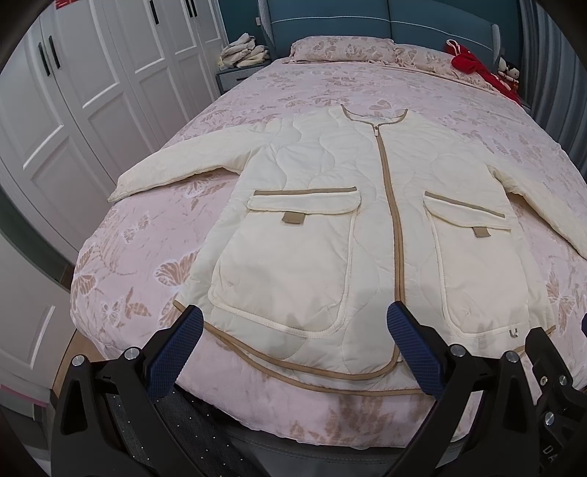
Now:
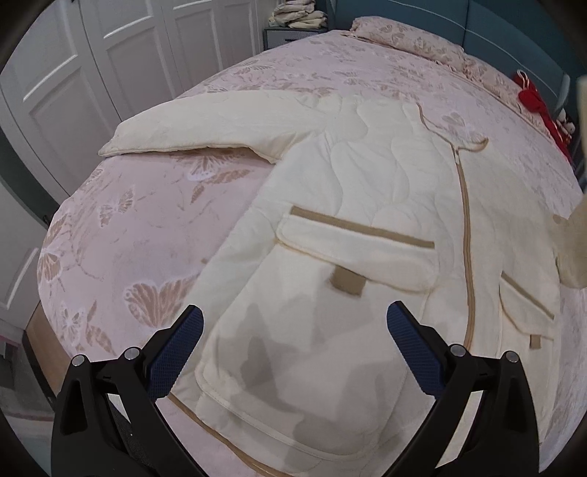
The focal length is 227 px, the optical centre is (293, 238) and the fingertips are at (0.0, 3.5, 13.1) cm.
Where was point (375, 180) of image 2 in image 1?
[308, 163]
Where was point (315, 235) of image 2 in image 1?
[271, 201]
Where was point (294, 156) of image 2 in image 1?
[252, 164]
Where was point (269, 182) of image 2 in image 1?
[238, 182]
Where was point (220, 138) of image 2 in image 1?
[202, 165]
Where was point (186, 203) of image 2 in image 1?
[188, 211]
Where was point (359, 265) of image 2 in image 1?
[300, 208]
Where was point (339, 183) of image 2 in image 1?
[283, 171]
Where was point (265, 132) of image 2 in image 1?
[231, 154]
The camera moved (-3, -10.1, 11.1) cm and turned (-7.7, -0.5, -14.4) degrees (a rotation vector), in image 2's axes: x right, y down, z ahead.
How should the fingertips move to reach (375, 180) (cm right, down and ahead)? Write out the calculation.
Match in image 1: (308, 163)
Lens distortion: small
Corrected for the turn = (308, 163) rotated by (7.7, 0.5, 14.4) degrees = (334, 134)
Parallax in y = 134 - 180 = -46 px
Pixels from centre = 134 - 238 = -104 px
Depth = (focal length · move down - pixels from centre · move ahead) / parallax = (227 · (-10.1) - (-104) · 11.1) / (-46) = (-2292.7 - (-1154.4)) / (-46) = -1138.3 / (-46) = 24.7 cm
Right of the camera ≈ 9.7 cm
Down from the camera ≈ -6.8 cm
From the fingertips = (right, down, depth) - fingertips = (9.7, -6.8, 24.7) - (0.0, 3.5, 13.1) = (9.7, -10.3, 11.6) cm
If I closed now, would that point be between the fingertips? no
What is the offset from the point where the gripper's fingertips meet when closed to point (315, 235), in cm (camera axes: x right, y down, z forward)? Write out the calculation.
Match in image 1: (271, 201)
Lens distortion: small
Corrected for the turn = (271, 201) rotated by (7.7, 0.5, 14.4) degrees = (286, 165)
Parallax in y = 165 - 235 = -70 px
Pixels from centre = 165 - 238 = -73 px
Depth = (focal length · move down - pixels from centre · move ahead) / parallax = (227 · (-10.1) - (-73) · 11.1) / (-70) = (-2292.7 - (-810.3)) / (-70) = -1482.4 / (-70) = 21.2 cm
Right of the camera = (x - centre x) · depth / focal length = (315 - 293) · 21.2 / 227 = 2.1 cm
Down from the camera = (y - centre y) · depth / focal length = (235 - 238) · 21.2 / 227 = -0.3 cm
From the fingertips = (right, down, depth) - fingertips = (2.1, -0.3, 21.2) - (0.0, 3.5, 13.1) = (2.1, -3.8, 8.1) cm
If I closed now, would that point be between the fingertips? no
